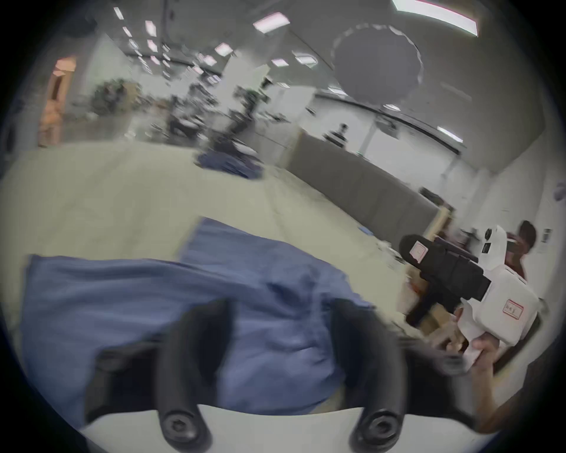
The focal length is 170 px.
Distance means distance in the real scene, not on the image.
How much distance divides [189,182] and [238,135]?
235.1 centimetres

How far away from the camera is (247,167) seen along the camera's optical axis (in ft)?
2.572

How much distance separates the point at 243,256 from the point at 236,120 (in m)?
2.695

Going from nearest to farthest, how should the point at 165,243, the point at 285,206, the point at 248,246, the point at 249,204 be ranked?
the point at 165,243, the point at 248,246, the point at 249,204, the point at 285,206

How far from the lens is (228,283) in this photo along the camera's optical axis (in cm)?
23.9

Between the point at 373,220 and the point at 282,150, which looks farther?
the point at 282,150

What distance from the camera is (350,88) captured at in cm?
107.4

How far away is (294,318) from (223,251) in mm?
177

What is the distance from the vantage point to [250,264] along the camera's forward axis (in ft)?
1.013

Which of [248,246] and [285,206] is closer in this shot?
[248,246]

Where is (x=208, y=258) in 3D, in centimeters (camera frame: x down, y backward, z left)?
(5.6, -27.5, 13.3)

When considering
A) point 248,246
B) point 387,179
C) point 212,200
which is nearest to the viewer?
point 248,246

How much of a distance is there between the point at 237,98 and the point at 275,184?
5774 mm

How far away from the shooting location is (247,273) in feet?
0.930

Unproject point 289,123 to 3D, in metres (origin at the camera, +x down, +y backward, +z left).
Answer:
(-1.874, -2.650, -0.106)

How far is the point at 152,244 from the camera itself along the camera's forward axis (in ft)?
0.777

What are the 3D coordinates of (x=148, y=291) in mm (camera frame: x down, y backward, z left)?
(88, -170, 184)

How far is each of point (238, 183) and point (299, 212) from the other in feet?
0.916

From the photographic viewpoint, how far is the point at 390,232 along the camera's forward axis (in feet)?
2.715

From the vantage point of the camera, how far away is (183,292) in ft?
0.652

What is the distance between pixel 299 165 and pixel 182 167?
2.996 ft

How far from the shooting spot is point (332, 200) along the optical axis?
3.555 ft

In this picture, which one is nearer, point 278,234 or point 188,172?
point 278,234
